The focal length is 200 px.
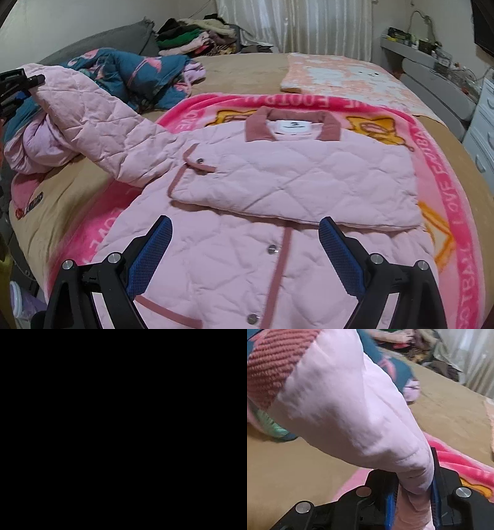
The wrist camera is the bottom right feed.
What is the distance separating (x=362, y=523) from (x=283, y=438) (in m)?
0.56

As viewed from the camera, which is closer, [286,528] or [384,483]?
[286,528]

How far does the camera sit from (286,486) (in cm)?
45.1

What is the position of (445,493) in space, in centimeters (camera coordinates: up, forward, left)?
(-2.8, 7.7, -3.1)

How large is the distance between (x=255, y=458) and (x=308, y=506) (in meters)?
0.51

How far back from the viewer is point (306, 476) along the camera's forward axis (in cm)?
49.6

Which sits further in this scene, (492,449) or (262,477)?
(492,449)

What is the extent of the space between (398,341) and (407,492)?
1.86 meters

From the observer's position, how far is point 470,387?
2.32 meters

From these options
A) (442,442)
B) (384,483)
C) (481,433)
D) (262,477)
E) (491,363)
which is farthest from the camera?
(491,363)

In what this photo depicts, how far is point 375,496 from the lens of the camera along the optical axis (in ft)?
0.27

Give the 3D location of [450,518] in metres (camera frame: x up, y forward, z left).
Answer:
(-0.035, 0.066, -0.029)

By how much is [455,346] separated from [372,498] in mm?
2725

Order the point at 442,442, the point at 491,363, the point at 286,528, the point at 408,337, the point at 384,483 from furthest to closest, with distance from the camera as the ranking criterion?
the point at 491,363 > the point at 408,337 > the point at 442,442 > the point at 384,483 > the point at 286,528

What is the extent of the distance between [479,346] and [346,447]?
8.717 feet

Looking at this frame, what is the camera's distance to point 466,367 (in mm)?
2300

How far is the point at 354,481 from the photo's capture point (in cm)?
51.3

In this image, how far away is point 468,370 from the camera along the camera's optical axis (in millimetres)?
2277

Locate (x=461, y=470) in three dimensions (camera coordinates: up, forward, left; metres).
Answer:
(-0.143, 0.593, -0.292)

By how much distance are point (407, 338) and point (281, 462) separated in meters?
1.69

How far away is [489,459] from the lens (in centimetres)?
72.3

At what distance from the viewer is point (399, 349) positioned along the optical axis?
181.2cm

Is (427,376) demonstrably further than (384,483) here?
Yes
